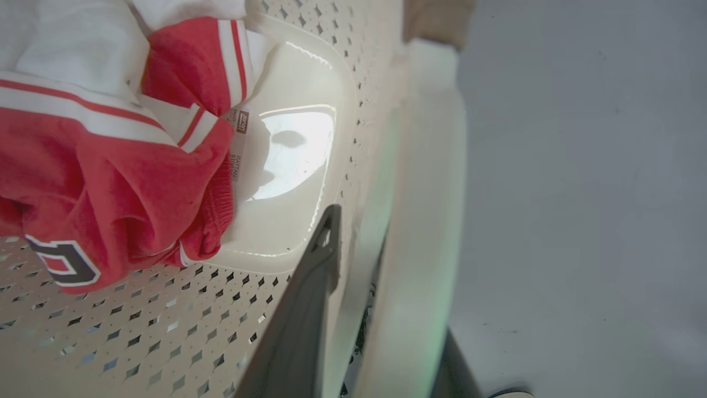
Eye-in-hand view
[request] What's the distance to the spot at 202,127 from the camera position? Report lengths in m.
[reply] 0.189 metres
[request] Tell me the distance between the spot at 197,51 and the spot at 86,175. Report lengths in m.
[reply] 0.107 metres
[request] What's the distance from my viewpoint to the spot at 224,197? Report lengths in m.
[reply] 0.228 metres
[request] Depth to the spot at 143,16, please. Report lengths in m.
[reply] 0.174 metres
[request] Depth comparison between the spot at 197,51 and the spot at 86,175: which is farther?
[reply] The spot at 197,51
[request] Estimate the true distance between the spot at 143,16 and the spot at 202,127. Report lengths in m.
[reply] 0.080 metres
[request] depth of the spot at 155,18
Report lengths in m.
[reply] 0.176 metres
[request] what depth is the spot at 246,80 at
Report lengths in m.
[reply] 0.213 metres
